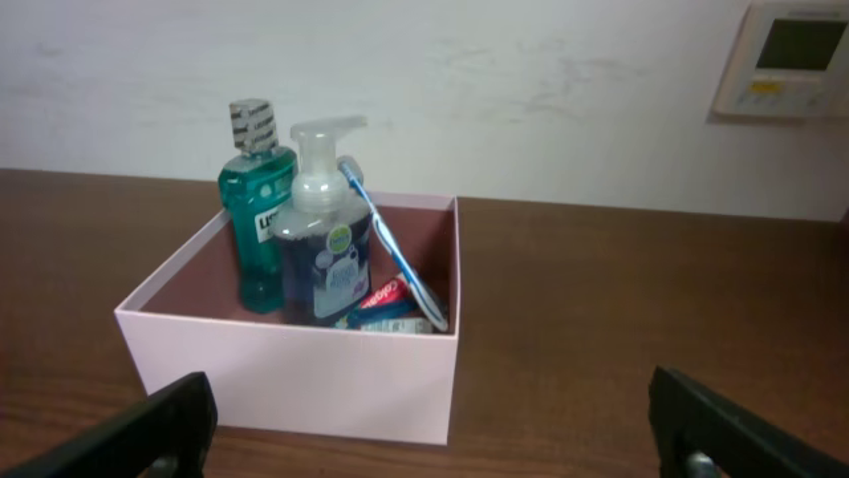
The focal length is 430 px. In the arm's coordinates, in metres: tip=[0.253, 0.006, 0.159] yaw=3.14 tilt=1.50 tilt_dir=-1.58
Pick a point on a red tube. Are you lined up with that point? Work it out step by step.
Red tube: at (388, 299)
Where the gripper would land if lowered straight down: below the image
Gap right in the image ≈ -0.022 m
Gap up in the image ≈ 0.232 m
Image right, in the arm's axes = (cos(yaw), sin(yaw)) = (cos(3.14), sin(3.14)) = (-1.000, 0.002)
Image up, in the arm's axes = (-sin(yaw), cos(yaw)) = (-0.002, -1.000)
Move = gap right * image right + gap up * image up = -0.022 * (-1.000, 0.002) + 0.232 * (-0.002, -1.000) = (0.022, -0.232) m
New position = tip + move = (0.253, 0.006) + (0.022, -0.232) = (0.275, -0.226) m
Length of the move = sqrt(0.022^2 + (-0.232)^2) = 0.233 m
Lined up (within 0.02 m)? 0.233 >= 0.02, so no
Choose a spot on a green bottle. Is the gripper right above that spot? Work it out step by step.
Green bottle: at (259, 214)
Where the gripper would land if lowered straight down: below the image
Gap right in the image ≈ -0.122 m
Gap up in the image ≈ 0.234 m
Image right, in the arm's axes = (cos(yaw), sin(yaw)) = (cos(3.14), sin(3.14)) = (-1.000, 0.002)
Image up, in the arm's axes = (-sin(yaw), cos(yaw)) = (-0.002, -1.000)
Move = gap right * image right + gap up * image up = -0.122 * (-1.000, 0.002) + 0.234 * (-0.002, -1.000) = (0.122, -0.234) m
New position = tip + move = (0.253, 0.006) + (0.122, -0.234) = (0.375, -0.228) m
Length of the move = sqrt(0.122^2 + (-0.234)^2) = 0.264 m
Lined up (within 0.02 m)? 0.264 >= 0.02, so no
